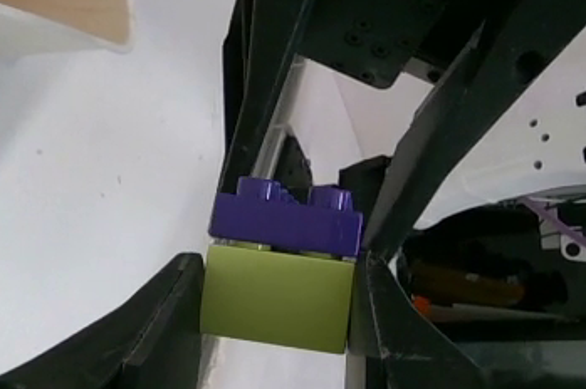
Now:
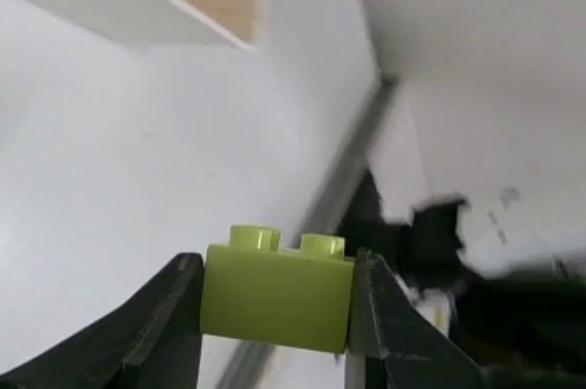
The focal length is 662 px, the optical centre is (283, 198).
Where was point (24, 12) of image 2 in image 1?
out of view
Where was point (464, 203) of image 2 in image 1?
[391, 165]
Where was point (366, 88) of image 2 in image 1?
hidden
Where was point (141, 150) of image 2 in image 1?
[27, 172]
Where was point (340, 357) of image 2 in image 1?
on the gripper
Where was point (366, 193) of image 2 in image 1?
[292, 161]
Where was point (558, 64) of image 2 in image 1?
hidden
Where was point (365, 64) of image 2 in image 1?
hidden
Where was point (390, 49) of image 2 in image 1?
hidden
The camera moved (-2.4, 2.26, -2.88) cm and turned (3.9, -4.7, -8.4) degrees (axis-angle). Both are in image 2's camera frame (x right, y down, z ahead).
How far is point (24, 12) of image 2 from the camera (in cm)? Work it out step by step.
Same point in image 1: out of view, so can't triangulate
Estimated depth ≈ 33.9 cm
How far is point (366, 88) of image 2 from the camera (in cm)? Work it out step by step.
Same point in image 1: hidden, so can't triangulate
Estimated depth ≈ 79.5 cm
